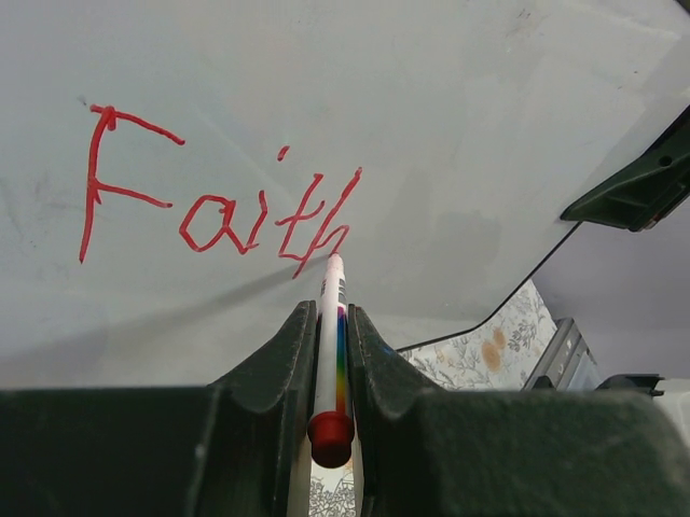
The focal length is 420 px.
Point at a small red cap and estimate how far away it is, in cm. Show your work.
Position in the image: (331, 428)
Edge pixels: (330, 411), (330, 467)
Span in pixels = 467 − 411 = 56 px
Actual span ≈ 1.1 cm
Distance from the camera = focal length × actual span ÷ span in pixels = 420 × 1.1 ÷ 56 = 8.3 cm
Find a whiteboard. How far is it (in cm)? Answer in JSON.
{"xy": [432, 131], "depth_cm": 18.6}
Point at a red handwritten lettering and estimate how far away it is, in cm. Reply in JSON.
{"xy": [109, 115], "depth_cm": 11.4}
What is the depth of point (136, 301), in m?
0.168
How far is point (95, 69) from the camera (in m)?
0.105
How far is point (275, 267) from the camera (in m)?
0.199
